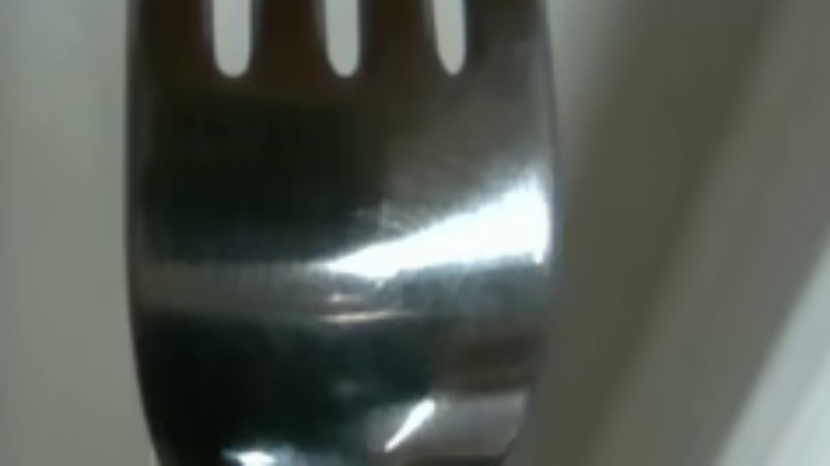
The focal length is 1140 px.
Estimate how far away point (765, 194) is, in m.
0.14
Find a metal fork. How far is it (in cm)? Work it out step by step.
Location: (337, 194)
Endpoints: (134, 318), (544, 318)
Size in the image = 544 - 134 = 410 px
True size ≈ 3.1 cm
Distance from the camera = focal length · true size / size in the image = 1140 · 3.1 / 410 = 8.6 cm
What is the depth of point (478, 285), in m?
0.09
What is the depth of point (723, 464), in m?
0.16
